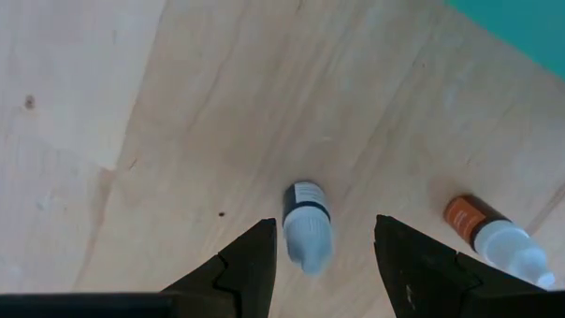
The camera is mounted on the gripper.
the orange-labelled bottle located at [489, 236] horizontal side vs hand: Right
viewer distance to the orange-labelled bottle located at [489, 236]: 12 cm
